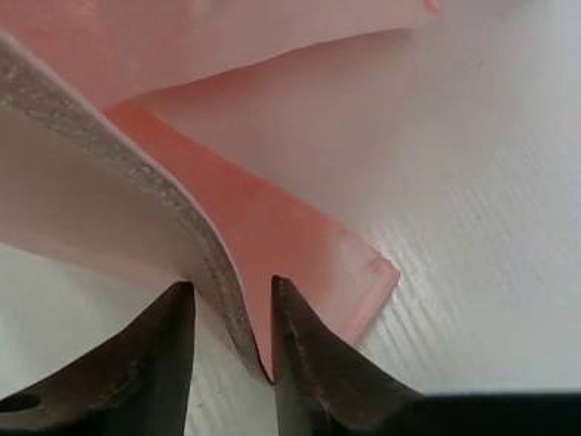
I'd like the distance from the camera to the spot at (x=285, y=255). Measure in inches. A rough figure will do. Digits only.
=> 8
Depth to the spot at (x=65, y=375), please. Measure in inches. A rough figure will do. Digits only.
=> 3
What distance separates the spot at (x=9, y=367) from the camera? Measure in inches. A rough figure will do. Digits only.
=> 9
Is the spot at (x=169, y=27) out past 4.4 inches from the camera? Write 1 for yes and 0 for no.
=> 1
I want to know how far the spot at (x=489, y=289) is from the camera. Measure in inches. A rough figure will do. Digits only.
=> 8
